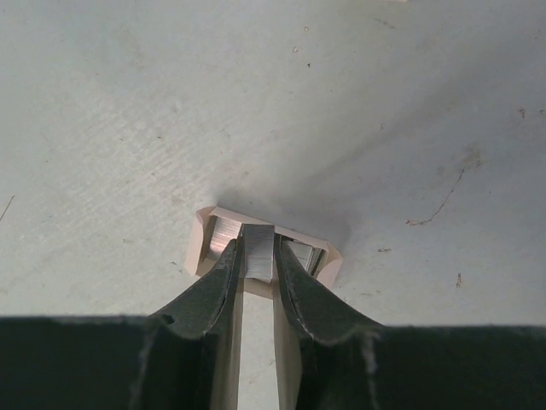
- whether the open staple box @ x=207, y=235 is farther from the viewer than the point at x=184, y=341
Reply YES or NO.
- YES
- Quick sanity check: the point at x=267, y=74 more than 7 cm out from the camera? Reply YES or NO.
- YES
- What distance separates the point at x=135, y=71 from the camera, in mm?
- 151 mm
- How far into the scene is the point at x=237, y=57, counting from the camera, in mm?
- 145 mm
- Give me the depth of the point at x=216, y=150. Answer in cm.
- 16.0 cm
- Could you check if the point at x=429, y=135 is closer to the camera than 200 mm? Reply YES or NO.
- YES
